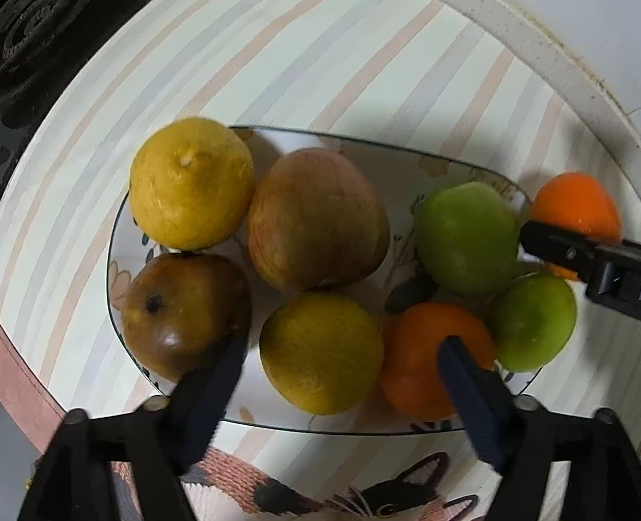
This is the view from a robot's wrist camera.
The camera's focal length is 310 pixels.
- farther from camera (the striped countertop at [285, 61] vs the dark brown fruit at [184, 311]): The striped countertop.
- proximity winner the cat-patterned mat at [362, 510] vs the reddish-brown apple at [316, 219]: The reddish-brown apple.
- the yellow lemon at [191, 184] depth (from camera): 10.6 cm.
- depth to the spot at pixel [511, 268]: 13.5 cm.
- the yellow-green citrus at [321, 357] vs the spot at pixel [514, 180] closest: The yellow-green citrus at [321, 357].
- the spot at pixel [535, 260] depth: 17.0 cm.
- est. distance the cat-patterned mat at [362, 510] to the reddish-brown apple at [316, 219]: 21.0 cm.
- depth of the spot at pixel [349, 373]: 12.1 cm.
